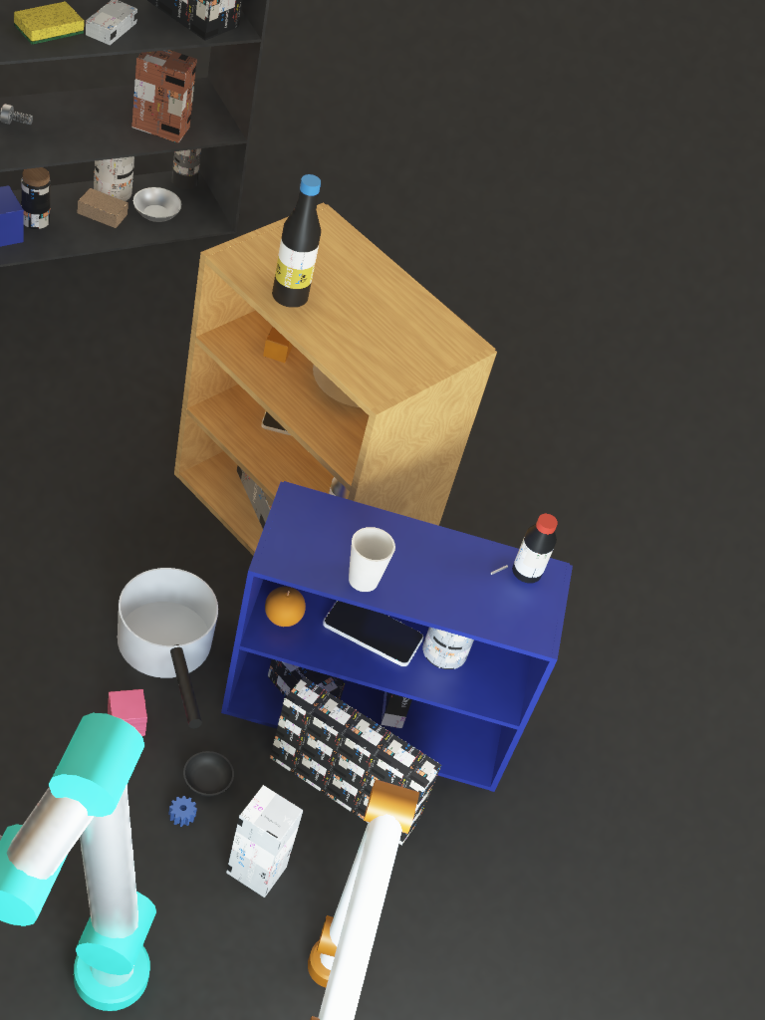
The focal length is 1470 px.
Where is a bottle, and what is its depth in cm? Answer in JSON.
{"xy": [299, 247], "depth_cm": 229.6}
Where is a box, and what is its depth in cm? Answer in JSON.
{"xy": [264, 841], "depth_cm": 219.3}
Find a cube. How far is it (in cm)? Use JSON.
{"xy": [128, 708], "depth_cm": 241.8}
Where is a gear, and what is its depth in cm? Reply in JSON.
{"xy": [182, 811], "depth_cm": 235.1}
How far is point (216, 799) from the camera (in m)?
2.402
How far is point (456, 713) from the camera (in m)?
2.590
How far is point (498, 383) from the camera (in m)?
3.186
